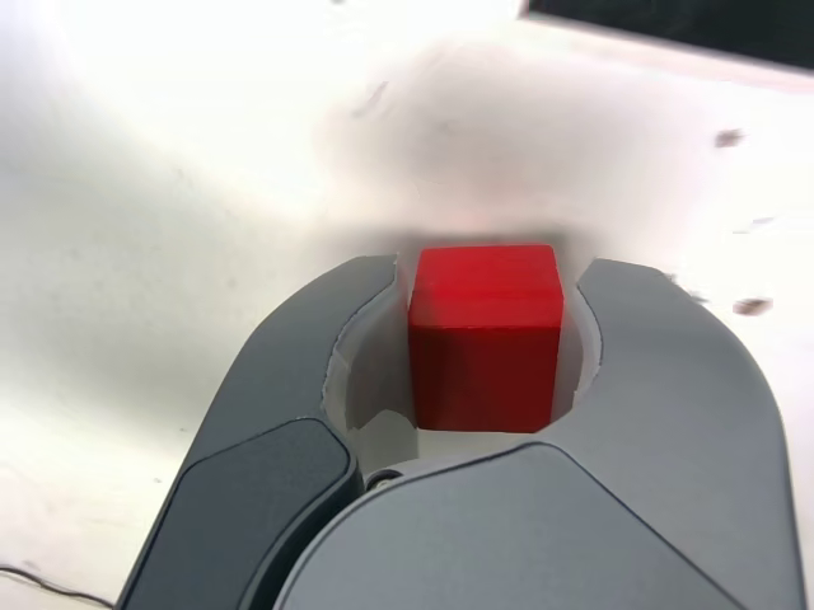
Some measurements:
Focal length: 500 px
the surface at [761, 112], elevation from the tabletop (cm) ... 0.0
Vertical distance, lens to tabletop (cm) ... 16.5
